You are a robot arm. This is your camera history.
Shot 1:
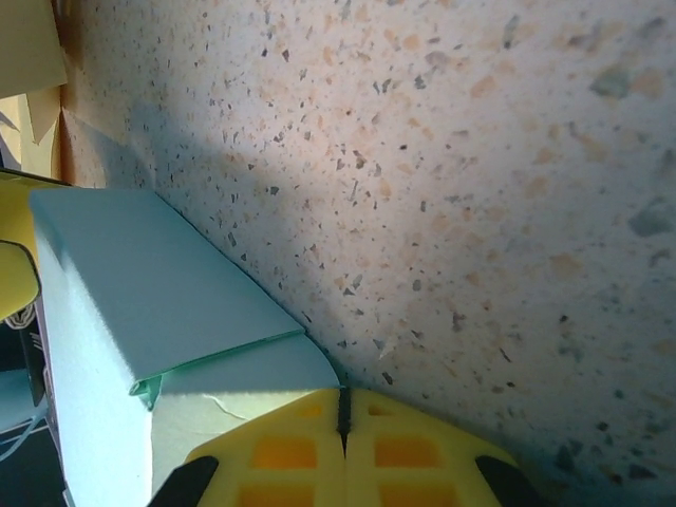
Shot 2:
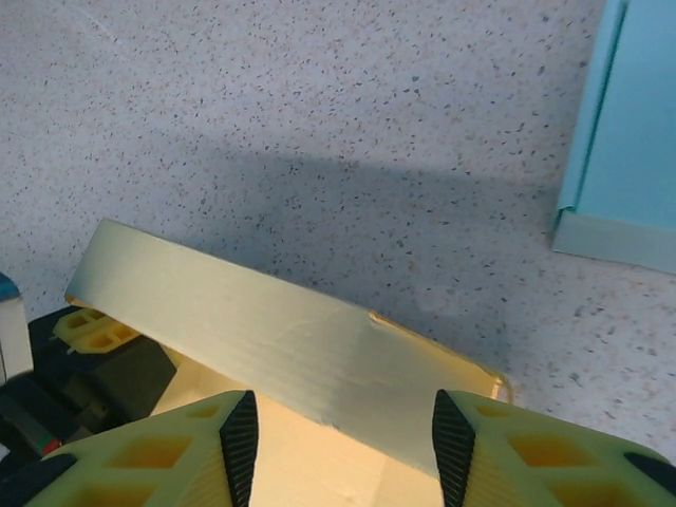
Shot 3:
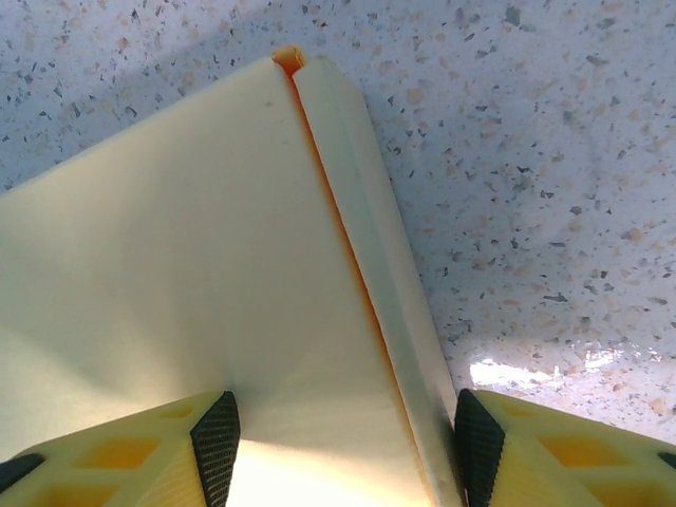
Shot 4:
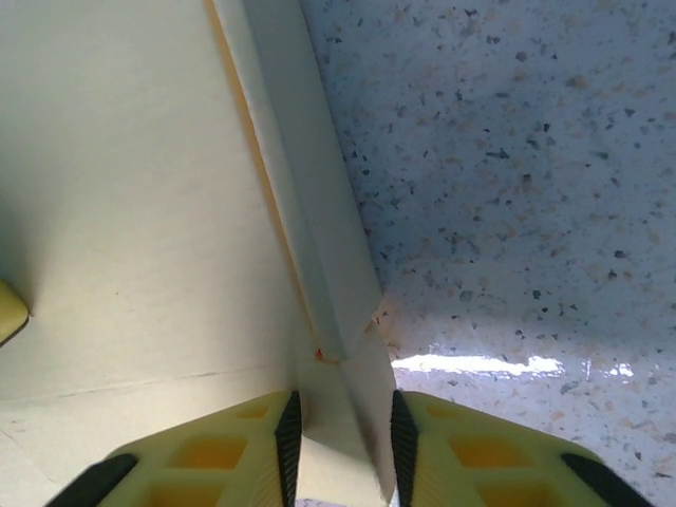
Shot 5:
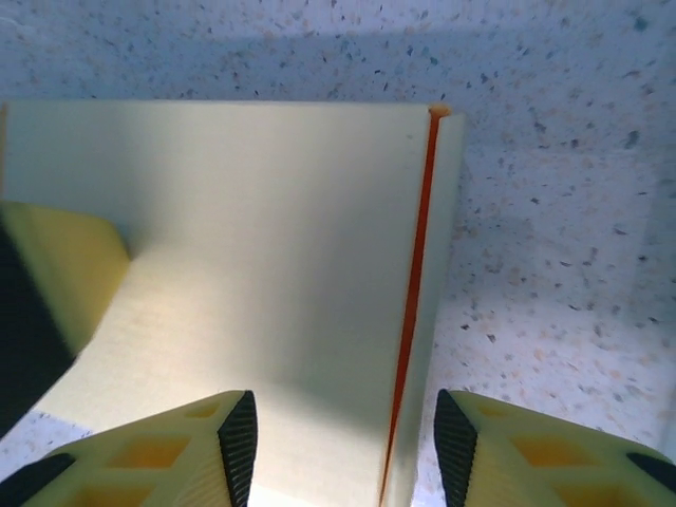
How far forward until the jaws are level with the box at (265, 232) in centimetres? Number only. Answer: 3.2
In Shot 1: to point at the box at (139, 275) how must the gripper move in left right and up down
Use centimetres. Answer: left 5.5, then up 2.0
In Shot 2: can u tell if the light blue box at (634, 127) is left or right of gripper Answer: right
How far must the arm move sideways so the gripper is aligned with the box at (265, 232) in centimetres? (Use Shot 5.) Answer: left 2.1
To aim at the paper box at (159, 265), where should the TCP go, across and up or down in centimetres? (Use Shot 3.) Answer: left 4.2, then up 3.0
